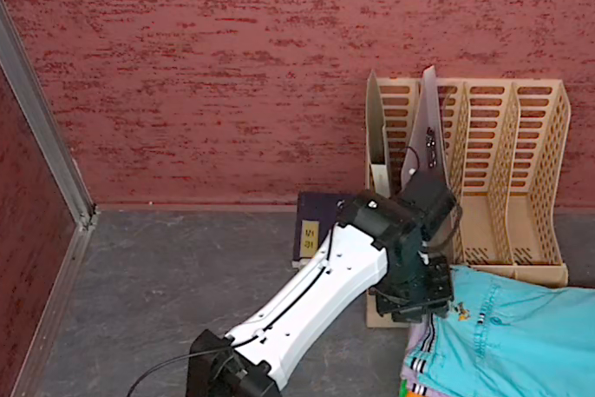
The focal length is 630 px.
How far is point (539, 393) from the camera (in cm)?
83.0
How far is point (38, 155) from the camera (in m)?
1.114
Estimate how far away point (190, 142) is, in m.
1.150
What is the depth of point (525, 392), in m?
0.831
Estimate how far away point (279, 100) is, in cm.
107.9
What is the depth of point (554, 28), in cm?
97.5
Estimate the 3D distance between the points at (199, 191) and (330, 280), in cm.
69.8
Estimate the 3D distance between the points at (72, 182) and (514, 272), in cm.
82.9
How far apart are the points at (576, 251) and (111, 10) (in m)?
0.892
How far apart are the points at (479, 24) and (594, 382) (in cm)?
55.9
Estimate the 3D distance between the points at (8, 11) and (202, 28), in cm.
28.9
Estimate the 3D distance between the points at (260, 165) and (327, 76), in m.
0.236
